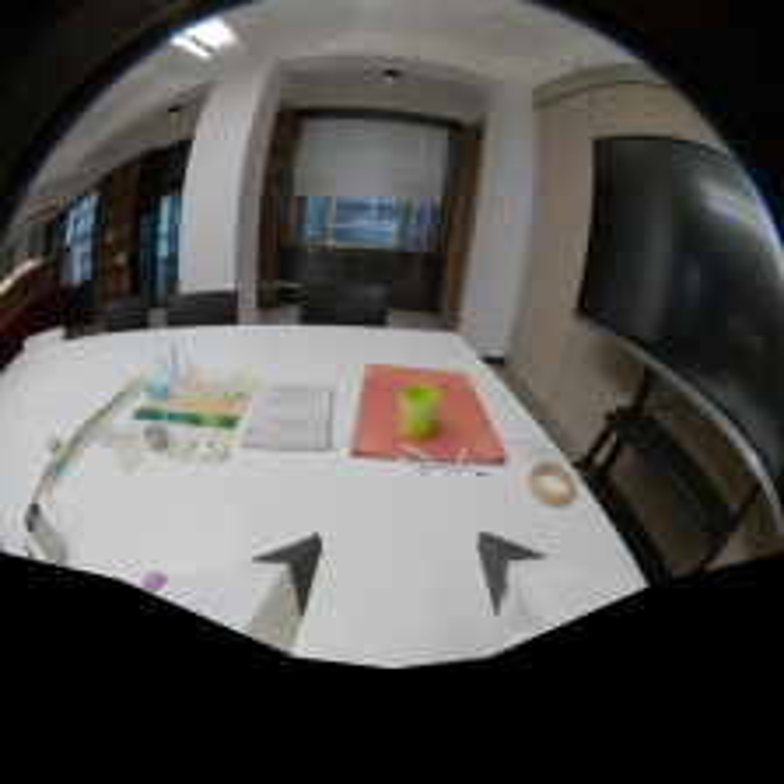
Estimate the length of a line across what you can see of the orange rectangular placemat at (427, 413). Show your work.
True size ~ 29.1 cm
Opposite edges: (357, 410), (486, 417)
Size in pixels = sqrt((486 - 357)**2 + (417 - 410)**2) = 129 px
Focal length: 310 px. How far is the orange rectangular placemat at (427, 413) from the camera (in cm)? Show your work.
Distance from the camera = focal length * true size / size in pixels = 310 * 29.1 / 129 = 69.9 cm
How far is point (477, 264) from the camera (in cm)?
285.8
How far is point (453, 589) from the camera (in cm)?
32.4
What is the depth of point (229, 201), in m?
1.954
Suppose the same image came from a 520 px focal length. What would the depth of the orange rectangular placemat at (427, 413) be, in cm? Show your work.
Distance from the camera = focal length * true size / size in pixels = 520 * 29.1 / 129 = 117.3 cm
